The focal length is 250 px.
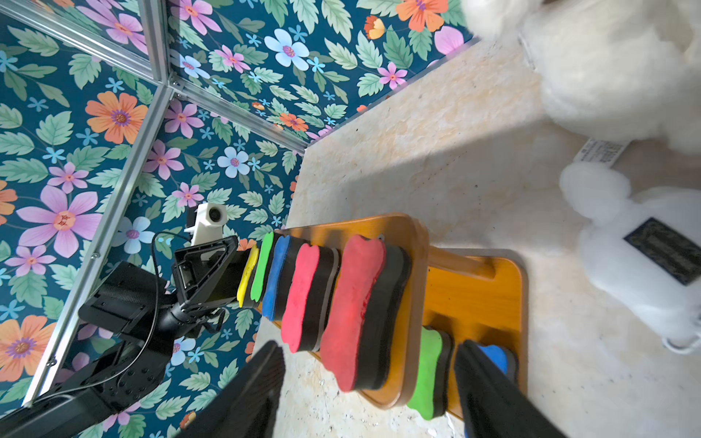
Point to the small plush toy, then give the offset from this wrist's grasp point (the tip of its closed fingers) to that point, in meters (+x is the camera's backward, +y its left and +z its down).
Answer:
(638, 257), offset (-0.042, -0.155, -0.027)

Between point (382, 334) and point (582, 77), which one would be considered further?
point (582, 77)

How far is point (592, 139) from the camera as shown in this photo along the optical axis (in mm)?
203

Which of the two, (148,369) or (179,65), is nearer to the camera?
(148,369)

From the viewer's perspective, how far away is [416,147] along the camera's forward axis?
374mm

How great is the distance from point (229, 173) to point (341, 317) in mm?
763

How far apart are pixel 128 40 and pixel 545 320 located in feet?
2.936

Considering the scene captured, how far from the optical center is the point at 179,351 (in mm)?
683

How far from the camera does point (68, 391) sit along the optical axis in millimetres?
286

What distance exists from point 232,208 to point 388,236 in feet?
2.450

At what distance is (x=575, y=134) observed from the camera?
21.5 cm

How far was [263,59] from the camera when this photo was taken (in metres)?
0.529

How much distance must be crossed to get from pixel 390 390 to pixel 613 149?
235mm

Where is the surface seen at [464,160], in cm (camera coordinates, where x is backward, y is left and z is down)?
(-29.8, -12.5, -6.0)

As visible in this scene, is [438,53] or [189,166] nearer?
[438,53]

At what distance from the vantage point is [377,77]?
19.48 inches

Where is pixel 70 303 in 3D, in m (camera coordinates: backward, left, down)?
(-0.553, 0.656, 0.189)

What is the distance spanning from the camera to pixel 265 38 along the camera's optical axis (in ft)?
1.559
